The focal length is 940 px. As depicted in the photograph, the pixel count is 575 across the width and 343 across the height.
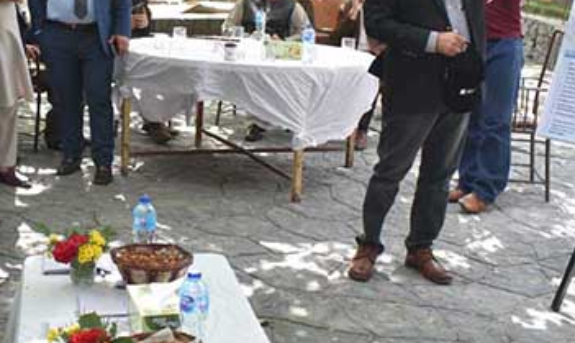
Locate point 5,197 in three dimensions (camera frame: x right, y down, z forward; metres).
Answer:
(-1.73, 0.17, 5.68)

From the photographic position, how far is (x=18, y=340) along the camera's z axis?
8.99 ft

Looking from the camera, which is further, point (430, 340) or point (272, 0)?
point (272, 0)

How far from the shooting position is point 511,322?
4421mm

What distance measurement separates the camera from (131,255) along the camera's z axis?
10.4ft

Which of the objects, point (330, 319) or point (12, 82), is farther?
point (12, 82)

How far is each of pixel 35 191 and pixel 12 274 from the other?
147 centimetres

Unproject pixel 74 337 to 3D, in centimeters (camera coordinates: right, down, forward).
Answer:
(-55, 43, 243)

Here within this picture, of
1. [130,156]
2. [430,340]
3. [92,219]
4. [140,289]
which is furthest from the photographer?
[130,156]

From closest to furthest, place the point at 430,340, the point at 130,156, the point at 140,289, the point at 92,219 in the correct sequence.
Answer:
the point at 140,289
the point at 430,340
the point at 92,219
the point at 130,156

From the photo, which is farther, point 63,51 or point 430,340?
point 63,51

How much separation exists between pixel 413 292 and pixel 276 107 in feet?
5.67

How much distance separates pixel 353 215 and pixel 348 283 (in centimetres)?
121

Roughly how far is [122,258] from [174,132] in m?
4.67

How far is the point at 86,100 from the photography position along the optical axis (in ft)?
21.1

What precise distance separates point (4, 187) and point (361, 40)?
3.29 metres

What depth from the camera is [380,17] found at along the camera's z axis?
173 inches

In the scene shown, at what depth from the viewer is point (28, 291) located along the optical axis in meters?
3.09

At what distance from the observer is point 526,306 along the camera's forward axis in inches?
182

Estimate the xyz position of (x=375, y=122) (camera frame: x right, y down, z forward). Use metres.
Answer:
(0.77, -0.44, 8.50)

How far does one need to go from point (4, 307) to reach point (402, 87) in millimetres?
2085

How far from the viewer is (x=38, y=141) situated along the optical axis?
7.07 metres

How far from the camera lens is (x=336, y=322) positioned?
4.27m
